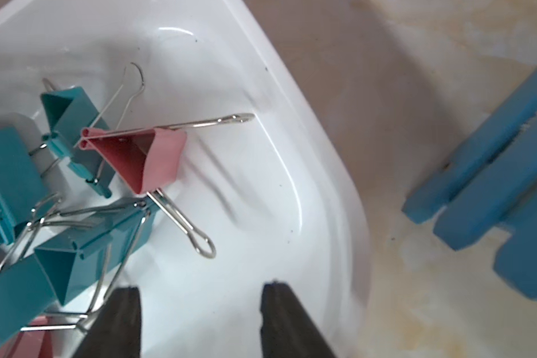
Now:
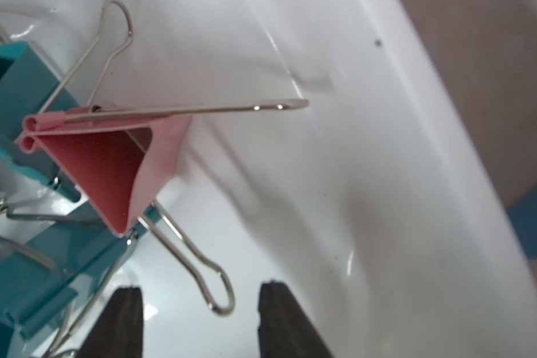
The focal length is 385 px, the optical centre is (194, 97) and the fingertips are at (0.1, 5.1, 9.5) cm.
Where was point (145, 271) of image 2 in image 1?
[157, 250]
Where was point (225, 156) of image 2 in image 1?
[210, 162]
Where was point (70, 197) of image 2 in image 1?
[105, 195]
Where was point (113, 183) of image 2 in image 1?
[134, 165]
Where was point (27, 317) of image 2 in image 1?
[84, 245]
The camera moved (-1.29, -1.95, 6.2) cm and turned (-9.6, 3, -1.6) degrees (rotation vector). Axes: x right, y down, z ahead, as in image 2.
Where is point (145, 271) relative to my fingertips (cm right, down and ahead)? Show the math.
Match in image 1: (157, 250)
Lens distortion: small
Without the rotation = (157, 250) rotated by (9.6, -3, 1.6) degrees = (136, 179)
Parallax in y = 179 - 271 = -92 px
Pixels from centre = 179 - 97 = 82 px
Depth = (focal length * move down - pixels from centre * move ahead) / parallax = (385 * (-1.95) - 82 * 6.2) / (-92) = (-750.75 - 508.4) / (-92) = -1259.15 / (-92) = 13.7 cm
Right of the camera: about -1.8 cm
Down from the camera: about 5.8 cm
From the fingertips = (right, down, depth) - fingertips = (-1.8, 5.8, 13.7) - (0.1, 5.1, 9.5) = (-1.9, 0.7, 4.2) cm
If I closed now, would that point be between the fingertips? no
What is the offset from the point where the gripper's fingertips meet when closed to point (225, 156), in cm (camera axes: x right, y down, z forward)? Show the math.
Match in image 1: (210, 162)
Lens distortion: small
Without the rotation = (210, 162) rotated by (9.6, -3, 1.6) degrees = (189, 97)
Parallax in y = 97 - 156 = -59 px
Pixels from centre = 97 - 97 = 0 px
Depth = (focal length * move down - pixels from centre * move ahead) / parallax = (385 * (-1.95) - 0 * 6.2) / (-59) = (-750.75 - 0) / (-59) = -750.75 / (-59) = 12.7 cm
Right of the camera = (x - centre x) * depth / focal length = (225 - 194) * 12.7 / 385 = 1.0 cm
Down from the camera = (y - centre y) * depth / focal length = (156 - 97) * 12.7 / 385 = 1.9 cm
From the fingertips = (right, down, depth) - fingertips = (1.0, 1.9, 12.7) - (0.1, 5.1, 9.5) = (0.9, -3.2, 3.2) cm
If I closed now, would that point be between the fingertips? no
